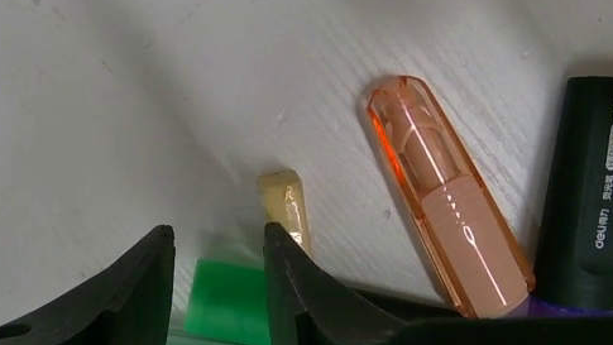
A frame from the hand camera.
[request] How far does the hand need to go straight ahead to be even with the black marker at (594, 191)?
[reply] 11 mm.
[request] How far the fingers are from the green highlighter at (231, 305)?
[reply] 28 mm.
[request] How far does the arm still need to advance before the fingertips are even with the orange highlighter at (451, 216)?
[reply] 8 mm.
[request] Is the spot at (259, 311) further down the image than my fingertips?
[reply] Yes.
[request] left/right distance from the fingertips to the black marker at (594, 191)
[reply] 116 mm to the right.
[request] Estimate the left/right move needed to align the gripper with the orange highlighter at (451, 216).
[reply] 73 mm to the right.
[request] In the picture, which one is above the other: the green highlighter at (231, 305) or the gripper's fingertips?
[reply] The gripper's fingertips.
